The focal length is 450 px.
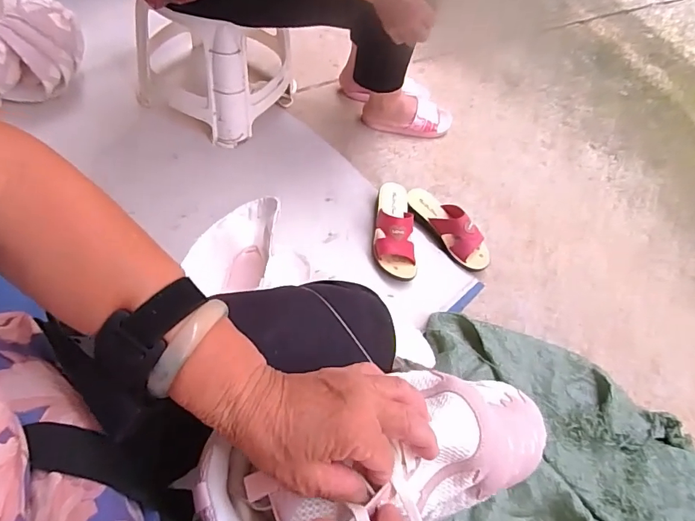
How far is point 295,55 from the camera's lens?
1.161 meters

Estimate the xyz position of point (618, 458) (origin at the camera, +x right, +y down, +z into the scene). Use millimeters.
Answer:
(480, 351, 822)

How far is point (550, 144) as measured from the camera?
1259 millimetres

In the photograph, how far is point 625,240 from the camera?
3.673 ft

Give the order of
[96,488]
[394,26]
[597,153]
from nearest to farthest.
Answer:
[96,488], [394,26], [597,153]

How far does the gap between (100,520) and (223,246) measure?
0.397 metres

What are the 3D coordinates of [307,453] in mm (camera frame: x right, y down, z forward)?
(-23, 108, 255)

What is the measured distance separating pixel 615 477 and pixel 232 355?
813mm

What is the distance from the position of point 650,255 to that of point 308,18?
0.954m

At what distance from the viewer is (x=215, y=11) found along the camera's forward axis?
0.765 metres

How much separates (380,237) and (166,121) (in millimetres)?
556

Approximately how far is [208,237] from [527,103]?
1.090m

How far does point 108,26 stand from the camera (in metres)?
1.159

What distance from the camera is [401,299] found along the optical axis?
907 millimetres

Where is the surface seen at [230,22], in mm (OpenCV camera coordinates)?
(-211, -429, 799)

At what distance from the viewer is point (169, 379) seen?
25.1 cm

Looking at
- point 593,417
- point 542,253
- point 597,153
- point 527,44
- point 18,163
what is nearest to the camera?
point 18,163

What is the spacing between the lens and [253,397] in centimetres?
26.1

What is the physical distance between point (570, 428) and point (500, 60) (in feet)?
3.542

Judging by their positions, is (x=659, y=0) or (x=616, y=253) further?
(x=659, y=0)

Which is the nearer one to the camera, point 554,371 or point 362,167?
point 554,371

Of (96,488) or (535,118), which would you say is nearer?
(96,488)

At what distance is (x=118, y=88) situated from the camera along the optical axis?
103.6 cm
